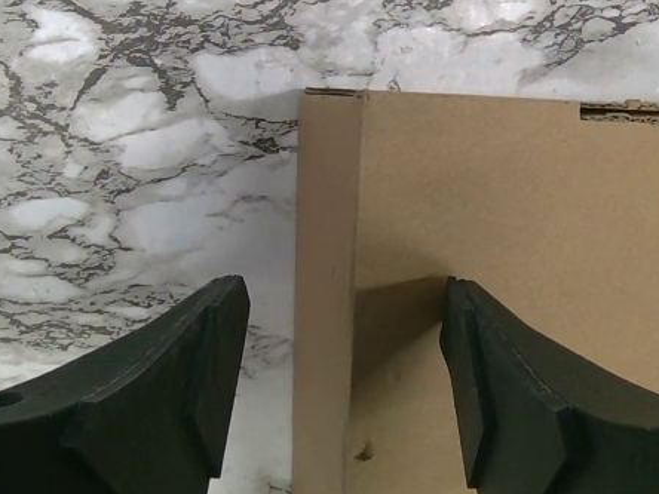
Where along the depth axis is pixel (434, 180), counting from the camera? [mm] 141 mm
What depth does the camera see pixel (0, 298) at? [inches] 7.1 in
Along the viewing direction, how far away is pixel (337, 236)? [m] 0.153 m
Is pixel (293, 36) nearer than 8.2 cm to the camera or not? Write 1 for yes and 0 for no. 0
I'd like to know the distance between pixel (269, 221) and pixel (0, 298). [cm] 8.3 cm
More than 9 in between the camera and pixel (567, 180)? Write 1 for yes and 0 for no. 0
